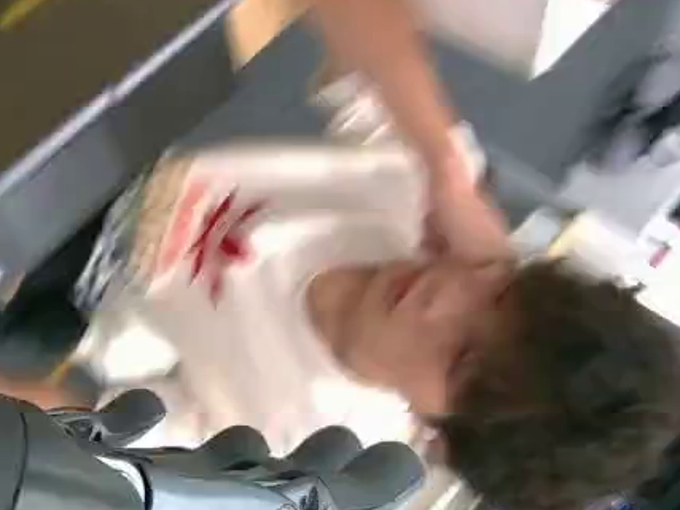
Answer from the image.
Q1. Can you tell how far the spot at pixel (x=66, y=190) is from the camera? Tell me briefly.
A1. Estimated at 591mm.

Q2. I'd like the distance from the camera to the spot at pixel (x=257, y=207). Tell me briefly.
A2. Roughly 795mm from the viewpoint.

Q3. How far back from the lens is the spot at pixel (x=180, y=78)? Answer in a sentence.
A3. It's 640mm away.

